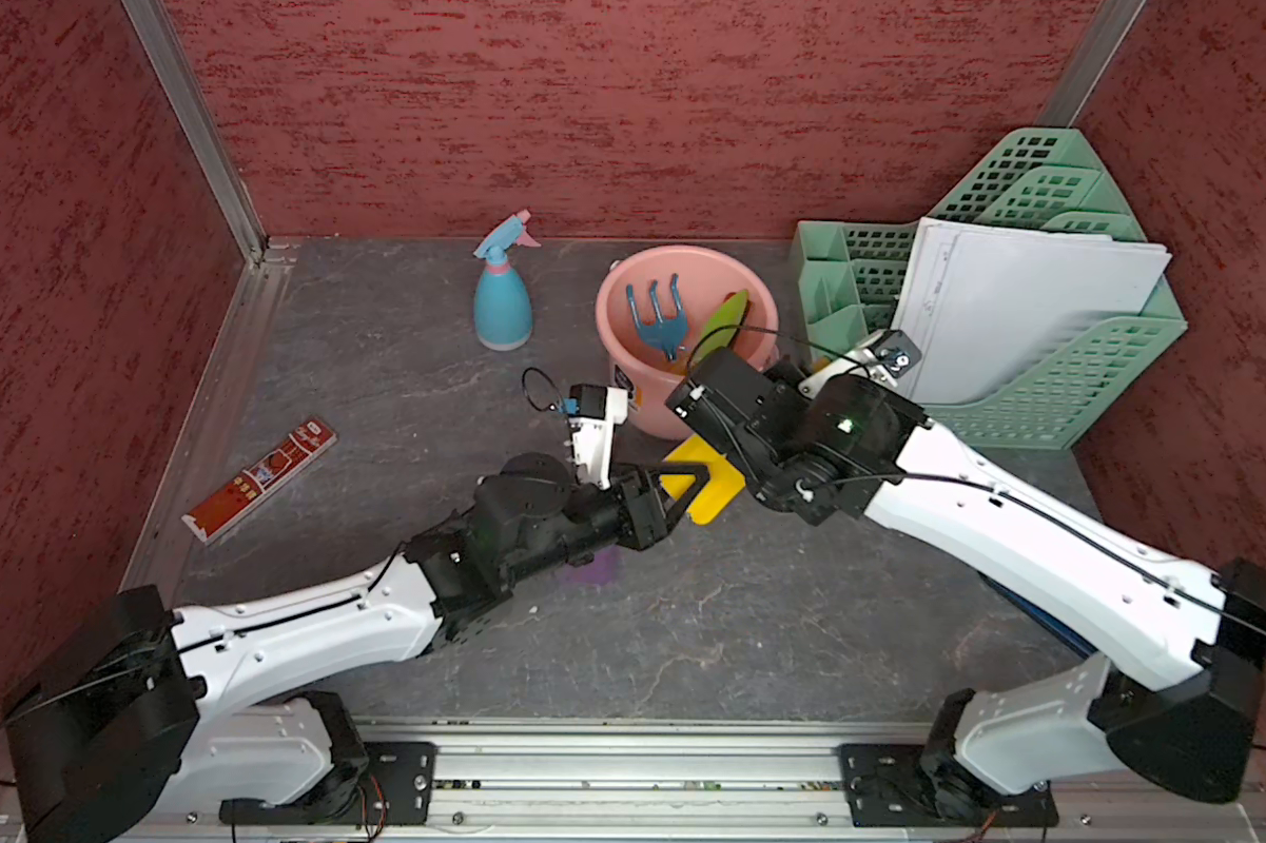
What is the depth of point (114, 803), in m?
0.420
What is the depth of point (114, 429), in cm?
91.3
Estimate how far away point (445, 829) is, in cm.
73.3
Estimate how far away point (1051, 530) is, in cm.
44.4
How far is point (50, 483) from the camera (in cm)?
79.2
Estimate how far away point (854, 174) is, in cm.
116.9
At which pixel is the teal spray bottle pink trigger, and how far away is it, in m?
(504, 307), 1.060 m
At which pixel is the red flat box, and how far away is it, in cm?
(213, 516), 92.6 cm
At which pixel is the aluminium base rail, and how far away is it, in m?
(434, 837), 0.729 m
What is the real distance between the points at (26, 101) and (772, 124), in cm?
89.3
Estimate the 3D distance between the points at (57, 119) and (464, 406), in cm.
57.0
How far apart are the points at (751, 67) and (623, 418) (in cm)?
56.9
